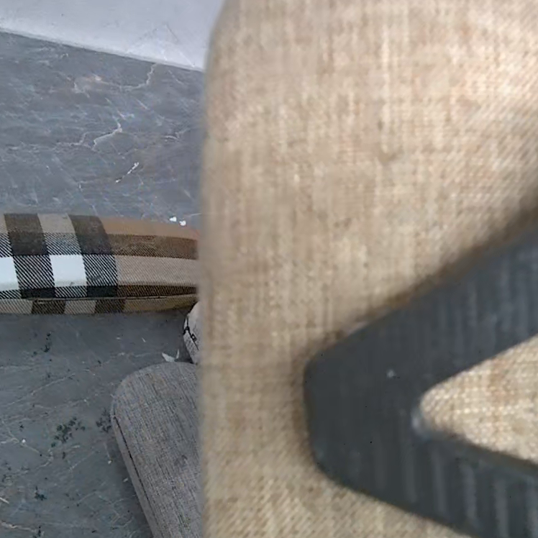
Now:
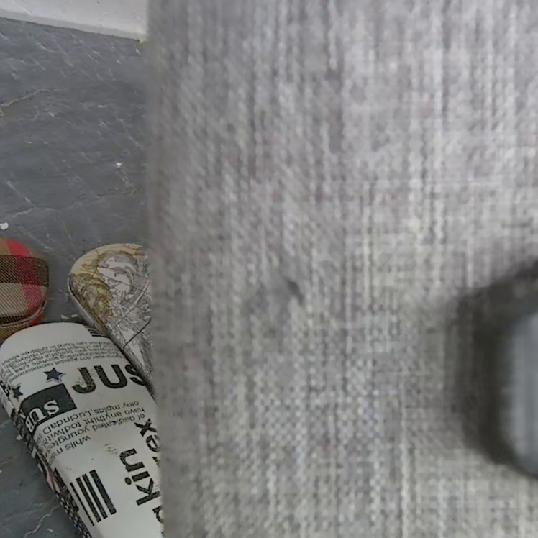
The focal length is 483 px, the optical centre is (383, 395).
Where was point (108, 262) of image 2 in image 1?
hidden
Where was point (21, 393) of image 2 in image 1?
hidden
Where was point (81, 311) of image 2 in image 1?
hidden
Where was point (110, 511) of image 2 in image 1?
hidden
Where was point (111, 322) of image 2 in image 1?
hidden
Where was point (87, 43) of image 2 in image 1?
hidden
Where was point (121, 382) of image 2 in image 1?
hidden
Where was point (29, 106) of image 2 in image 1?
[198, 134]
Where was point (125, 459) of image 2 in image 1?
hidden
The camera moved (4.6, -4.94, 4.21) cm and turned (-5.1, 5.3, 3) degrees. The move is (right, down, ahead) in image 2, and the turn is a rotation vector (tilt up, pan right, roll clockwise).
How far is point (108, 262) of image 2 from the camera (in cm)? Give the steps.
Same point in image 1: hidden, so can't triangulate
Estimated depth ≈ 30.7 cm
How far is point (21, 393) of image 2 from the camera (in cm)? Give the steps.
Same point in image 1: hidden, so can't triangulate
Estimated depth ≈ 24.4 cm
